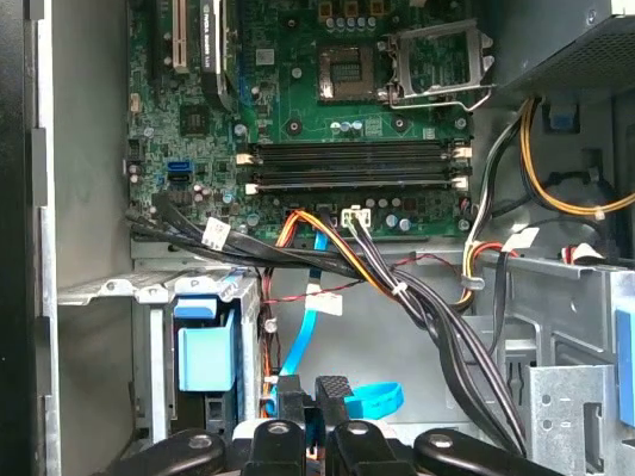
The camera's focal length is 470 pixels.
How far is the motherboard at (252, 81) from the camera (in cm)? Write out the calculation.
Physical size ≈ 24.4 cm
Edge pixels: (129, 81), (481, 81)
Apparent size = 481 − 129 = 352 px
Distance from the camera = focal length × physical size / apparent size = 470 × 24.4 / 352 = 32.6 cm
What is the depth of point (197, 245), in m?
0.279
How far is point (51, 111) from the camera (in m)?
0.191
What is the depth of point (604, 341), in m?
0.193
